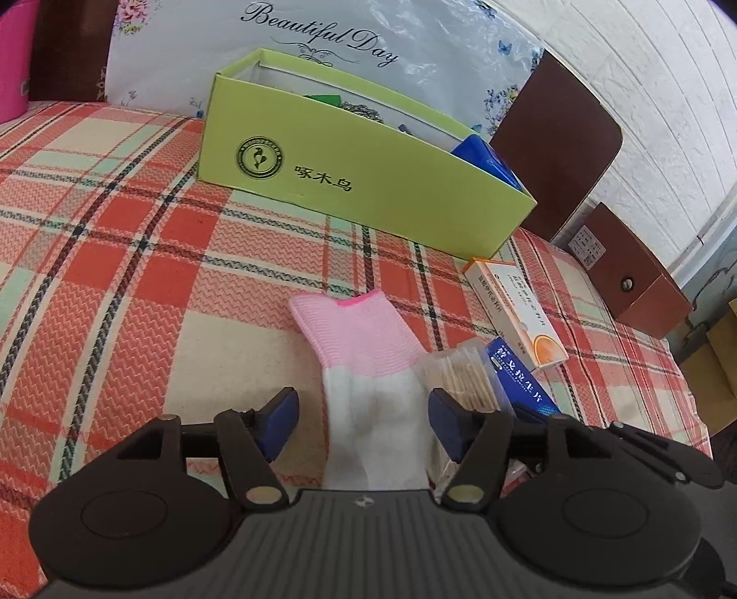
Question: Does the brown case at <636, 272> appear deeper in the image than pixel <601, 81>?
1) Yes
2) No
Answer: 1

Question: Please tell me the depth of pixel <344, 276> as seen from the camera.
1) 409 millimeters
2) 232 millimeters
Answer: 2

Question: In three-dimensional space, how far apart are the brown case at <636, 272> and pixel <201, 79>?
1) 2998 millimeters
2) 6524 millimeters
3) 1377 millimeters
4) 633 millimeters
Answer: 4

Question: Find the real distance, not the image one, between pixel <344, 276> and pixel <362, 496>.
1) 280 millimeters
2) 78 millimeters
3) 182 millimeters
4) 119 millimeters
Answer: 3

